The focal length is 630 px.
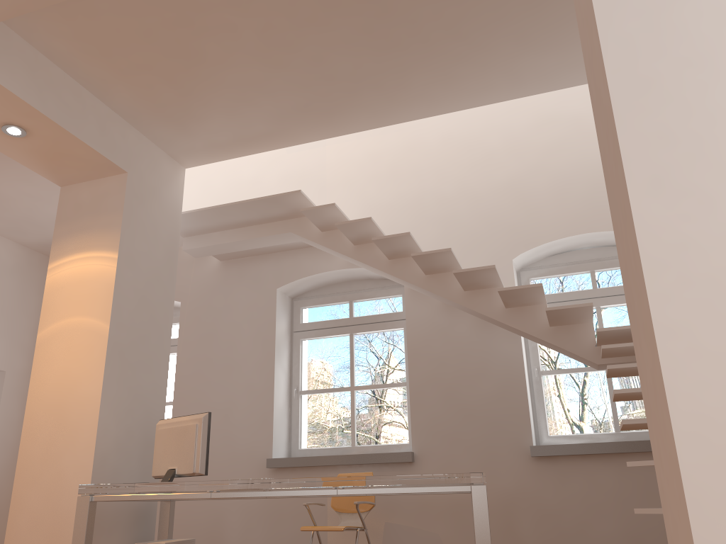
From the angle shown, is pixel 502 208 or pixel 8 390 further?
pixel 8 390

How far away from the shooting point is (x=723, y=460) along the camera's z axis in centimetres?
116

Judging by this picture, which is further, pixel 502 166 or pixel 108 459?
pixel 502 166

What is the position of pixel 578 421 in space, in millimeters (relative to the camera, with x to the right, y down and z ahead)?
(2356, 1634, 6884)

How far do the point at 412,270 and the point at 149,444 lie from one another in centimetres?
238

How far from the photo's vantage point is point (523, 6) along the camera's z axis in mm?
3769

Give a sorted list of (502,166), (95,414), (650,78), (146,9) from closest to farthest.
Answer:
(650,78) → (146,9) → (95,414) → (502,166)

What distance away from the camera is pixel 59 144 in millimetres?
4348

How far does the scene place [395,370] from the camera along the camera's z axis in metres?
7.75

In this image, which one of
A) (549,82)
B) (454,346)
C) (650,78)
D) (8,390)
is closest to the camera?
(650,78)

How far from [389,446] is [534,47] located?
355 cm

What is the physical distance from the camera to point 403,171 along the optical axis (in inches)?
243

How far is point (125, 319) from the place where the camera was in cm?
449

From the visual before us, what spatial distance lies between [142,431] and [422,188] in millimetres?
3279

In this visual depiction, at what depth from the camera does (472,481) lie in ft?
10.5

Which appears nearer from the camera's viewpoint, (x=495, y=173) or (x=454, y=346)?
(x=454, y=346)

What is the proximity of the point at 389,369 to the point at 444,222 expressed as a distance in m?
2.58

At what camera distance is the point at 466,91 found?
14.9ft

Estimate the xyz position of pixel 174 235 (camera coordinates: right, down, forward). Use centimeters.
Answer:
(-156, -30, 519)

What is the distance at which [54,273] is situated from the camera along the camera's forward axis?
4.65 m

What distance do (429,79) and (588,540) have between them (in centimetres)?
356

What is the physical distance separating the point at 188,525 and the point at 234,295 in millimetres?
2189

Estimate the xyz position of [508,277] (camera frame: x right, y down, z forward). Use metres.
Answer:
(1.27, 0.05, 5.49)
